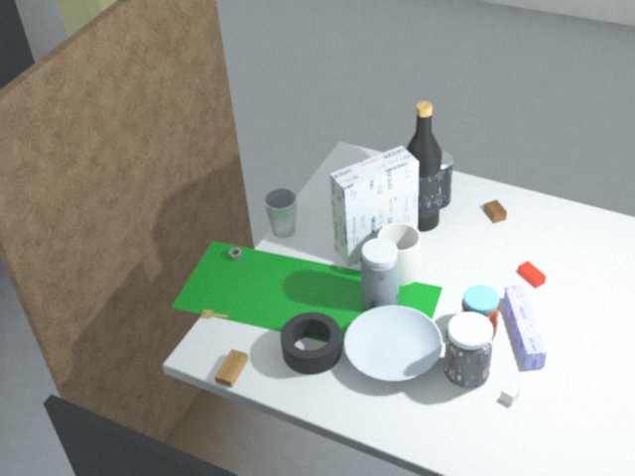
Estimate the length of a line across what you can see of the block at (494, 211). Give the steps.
Actual size ≈ 5.2 cm
Edges: (487, 202), (502, 221)
Apparent size = √((502 - 487)² + (221 - 202)²) = 24 px
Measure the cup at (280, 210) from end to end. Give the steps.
Actual size ≈ 10.7 cm
Edges: (280, 187), (280, 237)
Apparent size = 237 - 187 = 50 px
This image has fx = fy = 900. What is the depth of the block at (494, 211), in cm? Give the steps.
Distance from the camera = focal length × actual size / apparent size = 900 × 5.2 / 24 = 195.0 cm
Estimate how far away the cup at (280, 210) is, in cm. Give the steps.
Distance from the camera = focal length × actual size / apparent size = 900 × 10.7 / 50 = 192.6 cm
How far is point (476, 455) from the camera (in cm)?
151.2
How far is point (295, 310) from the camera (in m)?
1.780
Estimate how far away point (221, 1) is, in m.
4.284
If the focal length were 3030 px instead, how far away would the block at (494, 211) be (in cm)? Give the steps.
Distance from the camera = focal length × actual size / apparent size = 3030 × 5.2 / 24 = 656.5 cm
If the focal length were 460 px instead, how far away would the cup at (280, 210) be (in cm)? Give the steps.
Distance from the camera = focal length × actual size / apparent size = 460 × 10.7 / 50 = 98.4 cm
